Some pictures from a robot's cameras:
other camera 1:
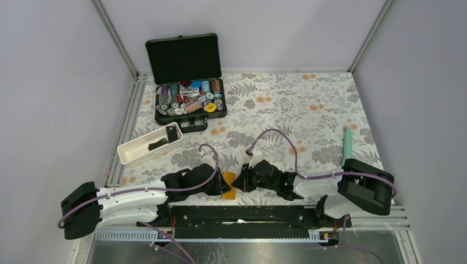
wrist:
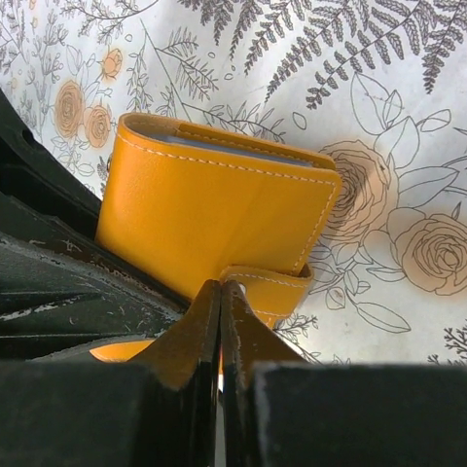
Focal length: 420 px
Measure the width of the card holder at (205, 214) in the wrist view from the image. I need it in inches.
2.8
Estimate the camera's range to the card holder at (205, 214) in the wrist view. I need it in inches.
5.3
